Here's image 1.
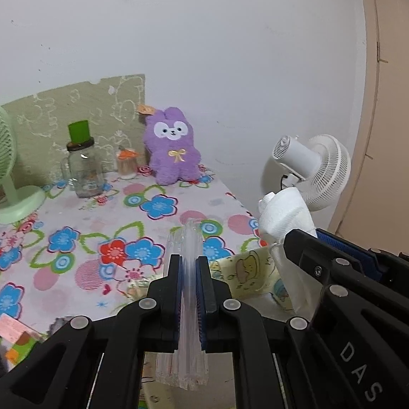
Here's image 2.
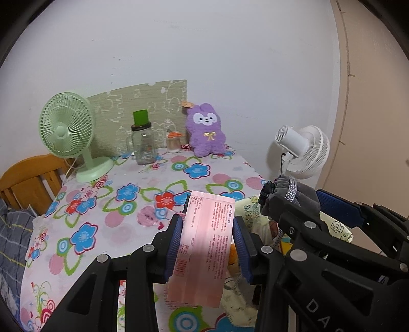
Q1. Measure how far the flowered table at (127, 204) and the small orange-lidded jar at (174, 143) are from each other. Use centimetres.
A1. about 30.9 cm

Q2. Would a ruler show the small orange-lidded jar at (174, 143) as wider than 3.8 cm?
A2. yes

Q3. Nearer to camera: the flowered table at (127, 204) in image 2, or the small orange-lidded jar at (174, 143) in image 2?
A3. the flowered table

